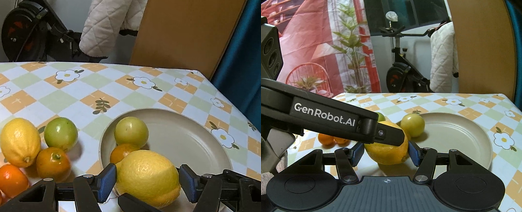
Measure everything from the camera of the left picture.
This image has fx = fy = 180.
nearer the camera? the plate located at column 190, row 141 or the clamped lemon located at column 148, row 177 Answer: The clamped lemon is closer.
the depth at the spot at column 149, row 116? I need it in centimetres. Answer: Around 30.4 centimetres.
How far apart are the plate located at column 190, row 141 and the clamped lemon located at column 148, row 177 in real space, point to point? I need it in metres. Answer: About 0.175 metres apart.
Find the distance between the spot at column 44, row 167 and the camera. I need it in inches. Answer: Approximately 6.7 inches.
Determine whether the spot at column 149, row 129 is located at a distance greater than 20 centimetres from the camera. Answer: Yep.
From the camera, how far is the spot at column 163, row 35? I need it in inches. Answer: 23.6 inches, roughly.
